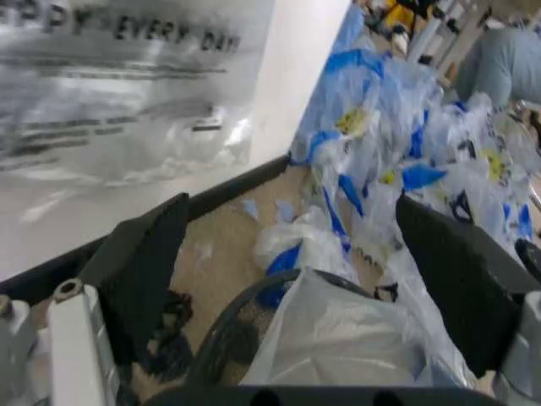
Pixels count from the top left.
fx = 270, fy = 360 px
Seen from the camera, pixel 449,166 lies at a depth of 728 mm.
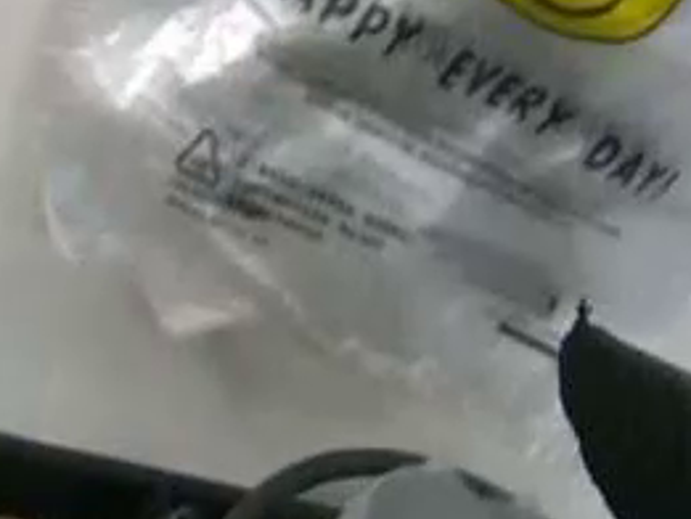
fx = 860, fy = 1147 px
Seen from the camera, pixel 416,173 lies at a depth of 381 mm.
